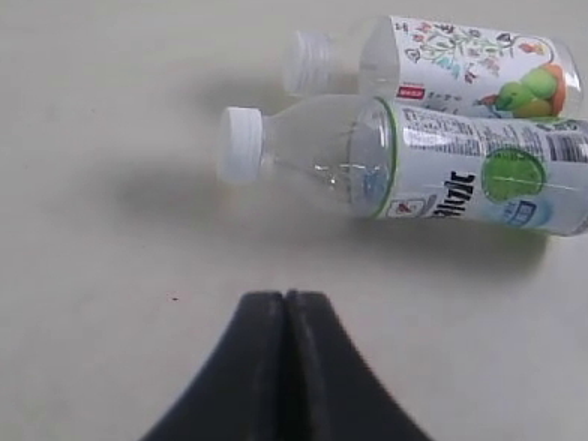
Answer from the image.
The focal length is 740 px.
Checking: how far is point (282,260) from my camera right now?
approximately 16 in

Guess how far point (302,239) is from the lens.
approximately 16 in

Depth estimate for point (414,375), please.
approximately 16 in

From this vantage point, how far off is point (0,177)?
approximately 15 in

